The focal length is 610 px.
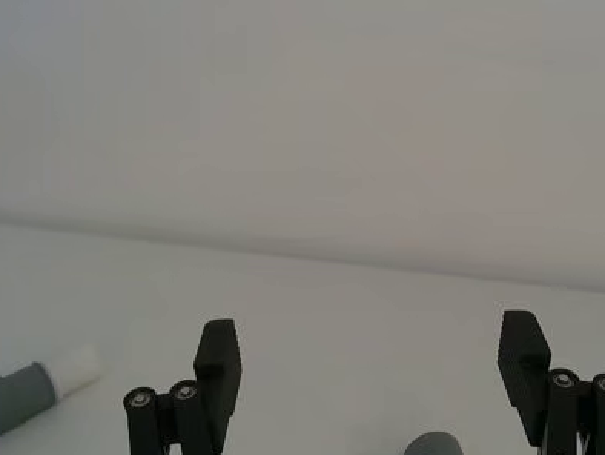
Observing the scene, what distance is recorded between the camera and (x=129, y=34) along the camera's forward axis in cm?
40.4

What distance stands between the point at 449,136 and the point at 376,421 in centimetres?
19.0

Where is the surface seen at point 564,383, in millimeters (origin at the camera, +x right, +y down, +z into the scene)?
(62, 37, 137)

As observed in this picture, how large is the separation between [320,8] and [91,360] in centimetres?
24.2

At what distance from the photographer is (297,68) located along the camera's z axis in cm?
39.1

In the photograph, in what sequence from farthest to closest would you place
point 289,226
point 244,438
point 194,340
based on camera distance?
point 289,226, point 194,340, point 244,438

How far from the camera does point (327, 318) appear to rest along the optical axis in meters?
0.382

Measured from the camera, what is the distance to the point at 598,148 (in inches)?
14.77

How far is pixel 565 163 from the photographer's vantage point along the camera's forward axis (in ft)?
1.261

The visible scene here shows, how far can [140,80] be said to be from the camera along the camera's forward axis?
41.8cm

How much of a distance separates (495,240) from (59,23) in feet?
1.070

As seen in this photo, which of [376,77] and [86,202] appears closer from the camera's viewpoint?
[376,77]

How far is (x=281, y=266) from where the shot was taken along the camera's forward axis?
43.4 centimetres

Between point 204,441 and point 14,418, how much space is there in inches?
8.16

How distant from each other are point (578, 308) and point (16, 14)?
42.1cm

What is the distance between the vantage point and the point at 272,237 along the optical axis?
0.458 m

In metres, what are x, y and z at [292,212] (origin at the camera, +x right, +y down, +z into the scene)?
(-0.007, -0.010, 0.445)

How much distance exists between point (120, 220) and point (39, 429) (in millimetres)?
209

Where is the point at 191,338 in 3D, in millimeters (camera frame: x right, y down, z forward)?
(-66, 67, 362)

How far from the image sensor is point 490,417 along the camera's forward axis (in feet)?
1.022

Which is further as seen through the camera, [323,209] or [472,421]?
[323,209]

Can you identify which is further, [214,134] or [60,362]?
[214,134]

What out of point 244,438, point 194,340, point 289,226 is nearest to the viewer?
point 244,438
